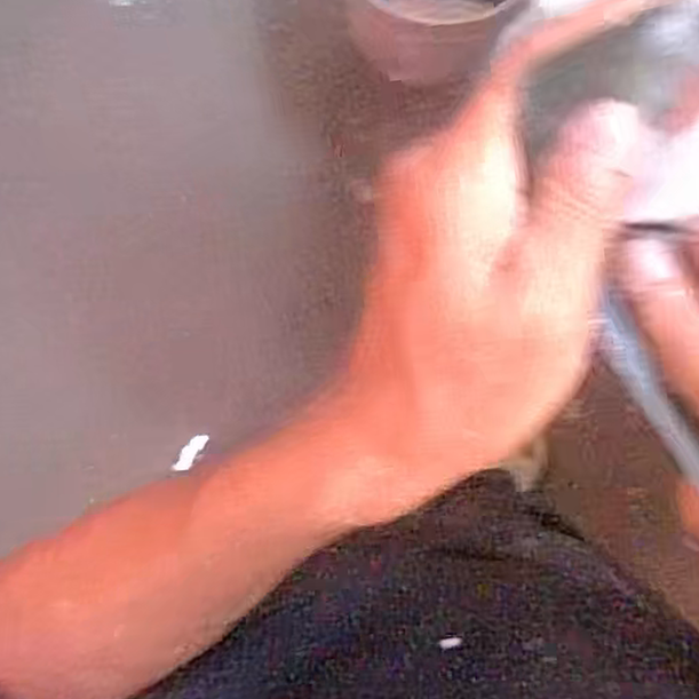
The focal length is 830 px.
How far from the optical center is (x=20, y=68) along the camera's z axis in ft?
6.138

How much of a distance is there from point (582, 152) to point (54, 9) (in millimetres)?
1956

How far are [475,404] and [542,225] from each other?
5.0 centimetres

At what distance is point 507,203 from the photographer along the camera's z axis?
21.1 centimetres

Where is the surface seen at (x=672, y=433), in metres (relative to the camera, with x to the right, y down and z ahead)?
(0.097, 0.025, 0.247)

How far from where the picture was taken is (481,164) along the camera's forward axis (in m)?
0.210

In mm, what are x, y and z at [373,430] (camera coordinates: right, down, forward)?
(7, 23, 232)

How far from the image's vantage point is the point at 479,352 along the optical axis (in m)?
0.212

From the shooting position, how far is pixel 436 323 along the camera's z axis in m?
0.214

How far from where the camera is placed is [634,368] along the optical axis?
0.248 metres

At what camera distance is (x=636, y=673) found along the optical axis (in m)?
0.378

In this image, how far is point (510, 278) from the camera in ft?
0.689

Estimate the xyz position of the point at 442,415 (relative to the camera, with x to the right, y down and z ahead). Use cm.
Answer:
(2.5, 1.8, 22.3)

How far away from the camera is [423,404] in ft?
0.729

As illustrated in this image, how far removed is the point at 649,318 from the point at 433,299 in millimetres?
76
